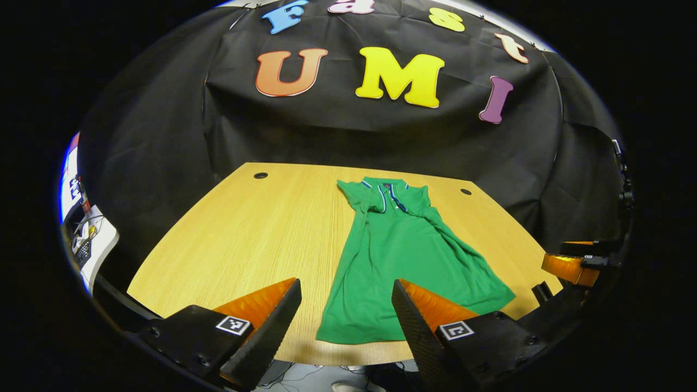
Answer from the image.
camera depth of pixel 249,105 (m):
0.540
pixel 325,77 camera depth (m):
0.491
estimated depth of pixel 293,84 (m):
0.504
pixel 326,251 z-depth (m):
0.325
